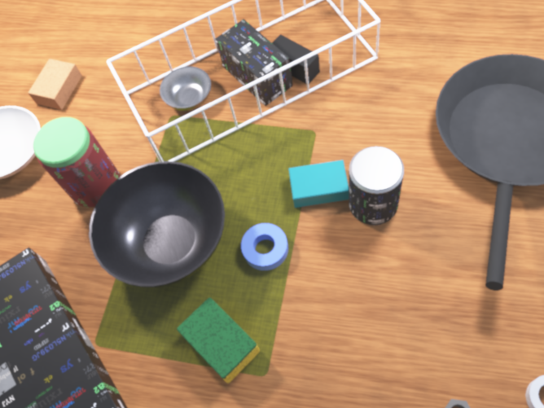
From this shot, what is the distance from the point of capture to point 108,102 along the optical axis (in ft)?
3.418

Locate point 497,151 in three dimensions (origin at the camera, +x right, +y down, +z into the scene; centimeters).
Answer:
(34.9, -8.2, 90.6)

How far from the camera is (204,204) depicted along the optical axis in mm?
898

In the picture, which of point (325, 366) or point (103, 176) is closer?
point (325, 366)

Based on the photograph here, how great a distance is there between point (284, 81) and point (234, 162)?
16.2cm

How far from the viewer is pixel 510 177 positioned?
0.883m

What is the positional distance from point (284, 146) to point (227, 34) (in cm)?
21.2

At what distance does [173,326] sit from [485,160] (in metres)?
0.531

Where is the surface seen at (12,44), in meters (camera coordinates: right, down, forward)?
(-0.494, -0.304, 1.132)

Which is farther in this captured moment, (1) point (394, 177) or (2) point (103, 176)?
(2) point (103, 176)

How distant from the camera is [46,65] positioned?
41.49 inches

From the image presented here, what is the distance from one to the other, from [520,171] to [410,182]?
165 millimetres

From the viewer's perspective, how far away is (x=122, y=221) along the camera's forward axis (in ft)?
2.958

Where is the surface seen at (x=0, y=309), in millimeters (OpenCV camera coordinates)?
(-377, 146, 825)

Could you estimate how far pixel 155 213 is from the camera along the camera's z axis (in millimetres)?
921

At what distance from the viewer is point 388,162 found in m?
0.797

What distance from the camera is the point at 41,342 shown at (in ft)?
2.611

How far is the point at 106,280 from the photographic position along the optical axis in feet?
2.910

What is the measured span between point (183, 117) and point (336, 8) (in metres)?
0.383

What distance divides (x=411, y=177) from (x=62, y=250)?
55.2 cm
